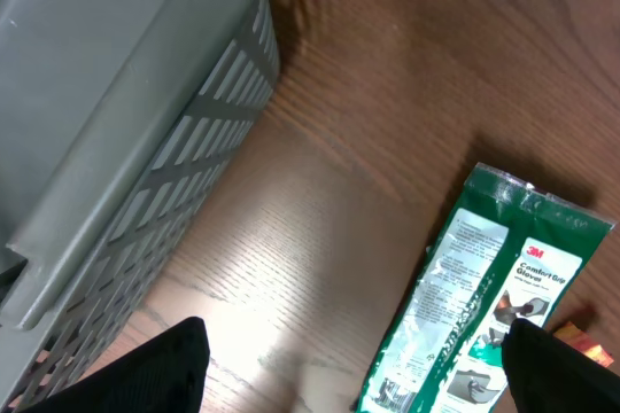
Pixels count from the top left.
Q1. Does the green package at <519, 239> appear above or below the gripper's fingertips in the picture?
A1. Above

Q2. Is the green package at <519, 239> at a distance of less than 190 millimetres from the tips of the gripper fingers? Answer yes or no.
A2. No

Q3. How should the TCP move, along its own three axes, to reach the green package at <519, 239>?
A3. Right by 153 millimetres / down by 105 millimetres / forward by 224 millimetres

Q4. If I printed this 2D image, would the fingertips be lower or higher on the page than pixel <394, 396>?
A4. Higher

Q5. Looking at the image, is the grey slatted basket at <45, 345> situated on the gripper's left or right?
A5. Left

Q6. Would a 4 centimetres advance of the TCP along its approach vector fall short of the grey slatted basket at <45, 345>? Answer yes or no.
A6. Yes

